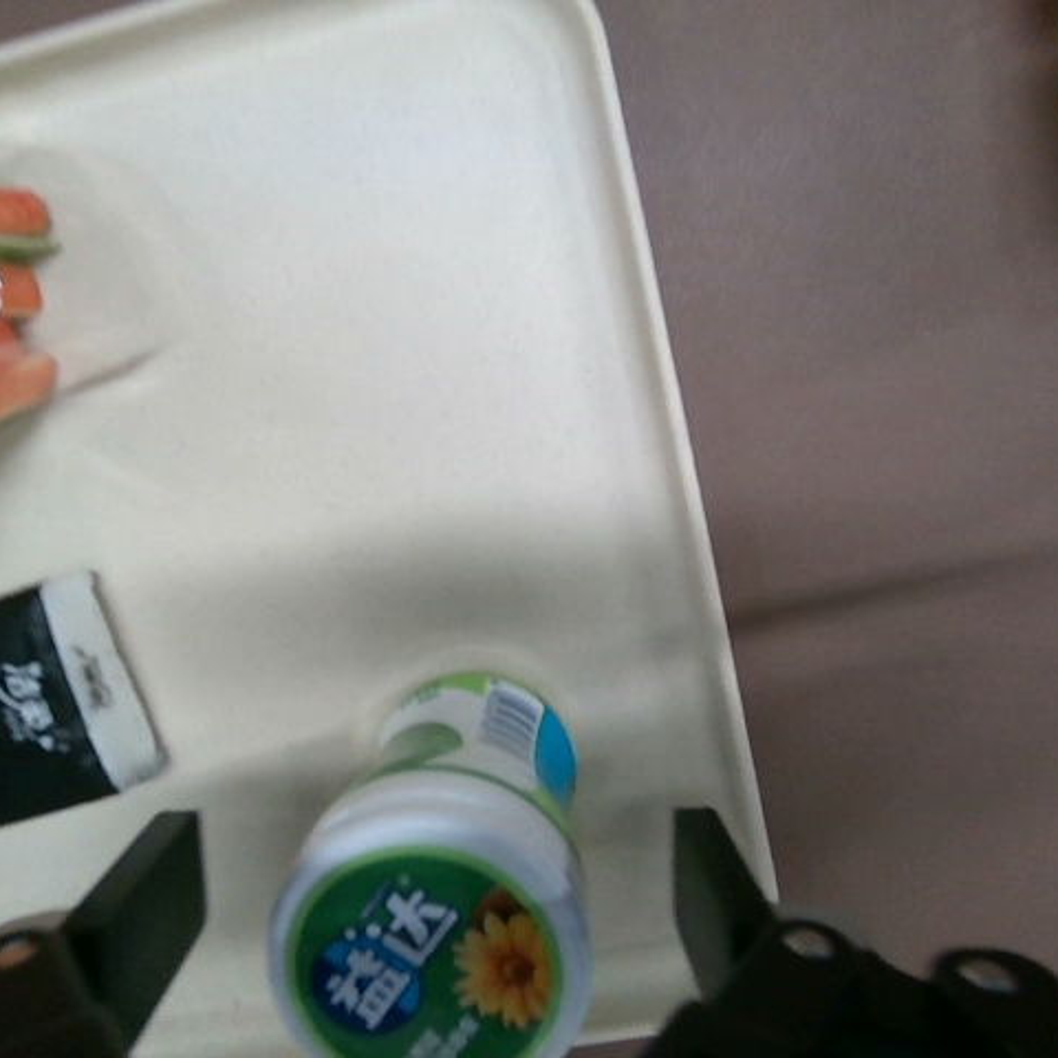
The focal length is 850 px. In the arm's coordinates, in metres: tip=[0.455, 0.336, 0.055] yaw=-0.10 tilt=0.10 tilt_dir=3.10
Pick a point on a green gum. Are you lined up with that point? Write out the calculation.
Green gum: at (433, 926)
Where the gripper would land: (445, 822)
Error right in the picture ≈ 0.001 m
Error up in the picture ≈ -0.009 m
Picture right, in the arm's axes = (cos(yaw), sin(yaw)) = (cos(-0.10), sin(-0.10)) = (0.995, -0.100)
Picture up, in the arm's axes = (-sin(yaw), cos(yaw)) = (0.100, 0.995)
Move = error right · picture right + error up · picture up = 0.001 · (0.995, -0.100) + (-0.009) · (0.100, 0.995) = (0.000, -0.009) m
Goal = tip + move = (0.455, 0.336) + (0.000, -0.009) = (0.455, 0.327) m
Length of the move = √(0.000² + (-0.009)²) = 0.009 m
Lined up (within 0.02 m)? 0.009 < 0.02, so yes
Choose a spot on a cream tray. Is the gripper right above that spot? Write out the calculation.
Cream tray: at (402, 439)
Where the gripper would land: (445, 822)
Error right in the picture ≈ -0.020 m
Error up in the picture ≈ 0.067 m
Picture right, in the arm's axes = (cos(yaw), sin(yaw)) = (cos(-0.10), sin(-0.10)) = (0.995, -0.100)
Picture up, in the arm's axes = (-sin(yaw), cos(yaw)) = (0.100, 0.995)
Move = error right · picture right + error up · picture up = -0.020 · (0.995, -0.100) + 0.067 · (0.100, 0.995) = (-0.013, 0.069) m
Goal = tip + move = (0.455, 0.336) + (-0.013, 0.069) = (0.442, 0.405) m
Length of the move = √((-0.013)² + 0.069²) = 0.070 m
Lined up (within 0.02 m)? 0.070 ≥ 0.02, so no
